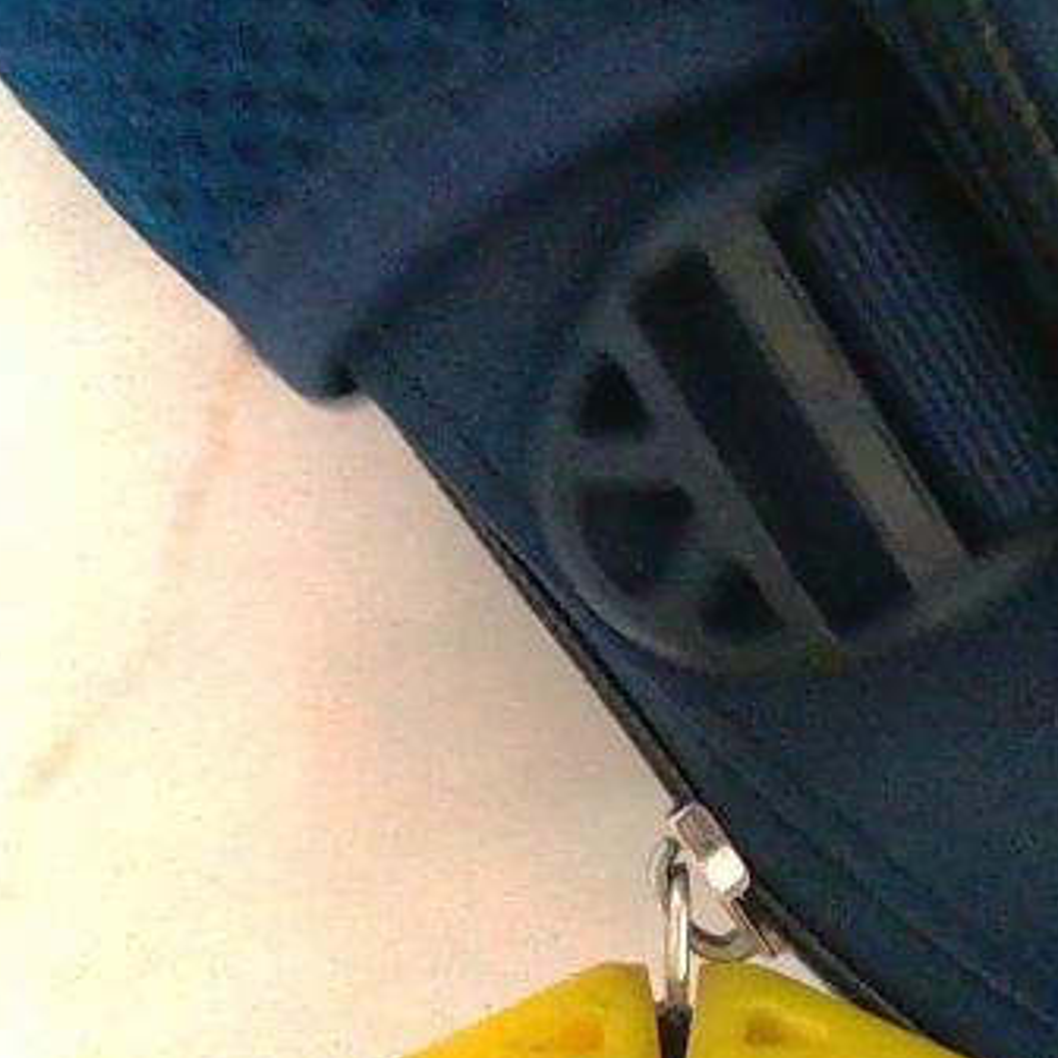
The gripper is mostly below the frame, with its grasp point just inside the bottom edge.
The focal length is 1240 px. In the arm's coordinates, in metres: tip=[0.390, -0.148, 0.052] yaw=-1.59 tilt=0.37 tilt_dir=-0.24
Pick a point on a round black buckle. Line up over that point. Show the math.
Round black buckle: pixel (776, 451)
Where the gripper would land: (648, 889)
Gap right in the picture ≈ 0.006 m
Gap up in the picture ≈ 0.044 m
Picture right, in the arm's axes = (cos(yaw), sin(yaw)) = (cos(-1.59), sin(-1.59)) = (-0.019, -1.000)
Picture up, in the arm's axes = (-sin(yaw), cos(yaw)) = (1.000, -0.019)
Move = gap right × picture right + gap up × picture up = 0.006 × (-0.019, -1.000) + 0.044 × (1.000, -0.019) = (0.044, -0.007) m
New position = tip + move = (0.390, -0.148) + (0.044, -0.007) = (0.434, -0.155) m
Distance to move = √(0.044² + (-0.007)²) = 0.045 m
Lined up already (within 0.02 m)? 0.045 ≥ 0.02, so no
